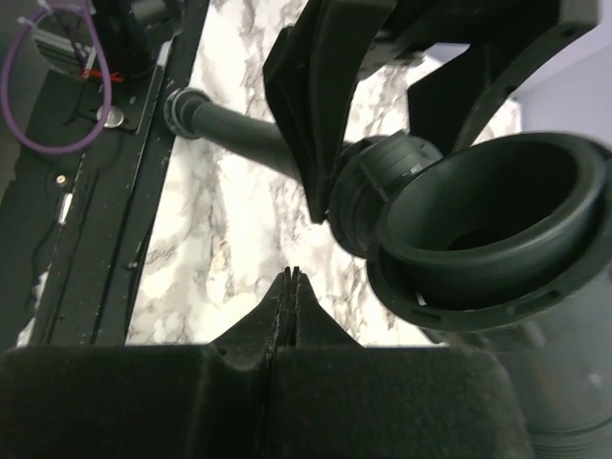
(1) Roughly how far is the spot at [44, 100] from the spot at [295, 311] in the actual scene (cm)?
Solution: About 50.2 centimetres.
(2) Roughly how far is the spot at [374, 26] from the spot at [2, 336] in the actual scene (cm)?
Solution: About 47.5 centimetres.
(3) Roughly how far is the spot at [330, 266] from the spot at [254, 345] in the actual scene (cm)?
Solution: About 50.2 centimetres.
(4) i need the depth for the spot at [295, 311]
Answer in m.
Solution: Roughly 0.101 metres.
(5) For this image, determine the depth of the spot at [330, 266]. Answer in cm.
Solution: The camera is 57.7 centimetres from the spot at [330, 266].
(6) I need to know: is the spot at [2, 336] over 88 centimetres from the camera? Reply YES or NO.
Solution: NO
